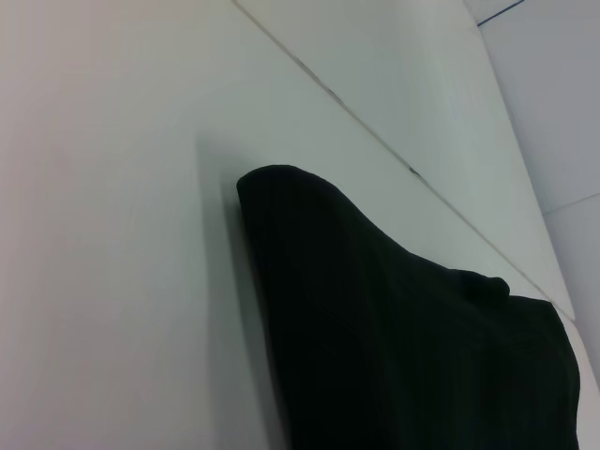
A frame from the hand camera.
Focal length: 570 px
- range the surface at column 179, row 245 to the surface at column 394, row 139: 26.3 cm
- the surface at column 25, row 217 distance from lens: 14.7 cm
- distance camera to the surface at column 230, row 308: 19.9 cm
- the surface at column 179, row 245 depth: 19.0 cm
- front-most of the surface at column 394, row 139, the surface at column 125, row 79: The surface at column 125, row 79
- the surface at column 24, row 52 z distance from camera: 16.8 cm
